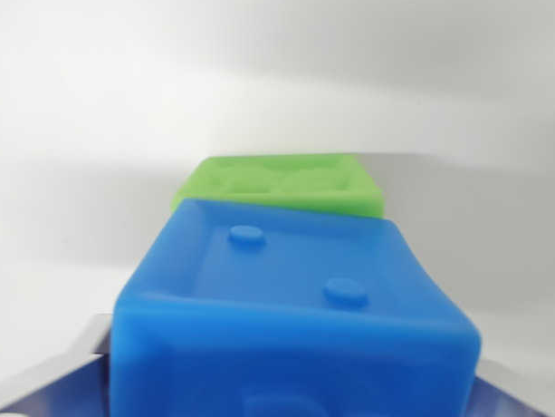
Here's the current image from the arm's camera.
[request] Taking depth into account, what's the distance between the spot at 90,202 and the spot at 387,213? Use inches. Format: JSON
[reply] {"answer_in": 4.3}
[request] Identify whichever of the spot at 9,286 and the spot at 441,72 lies farther from the camera. Format: JSON
[reply] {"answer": "spot at 9,286"}
[request] The spot at 531,78 and the spot at 4,357: which of them is farther from the lens? Format: JSON
[reply] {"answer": "spot at 4,357"}
[request] What distance separates the spot at 43,237 from the camera? Use inches. Format: JSON
[reply] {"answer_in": 6.8}
[request] The spot at 90,202: less than 10 in from camera? Format: JSON
[reply] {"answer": true}
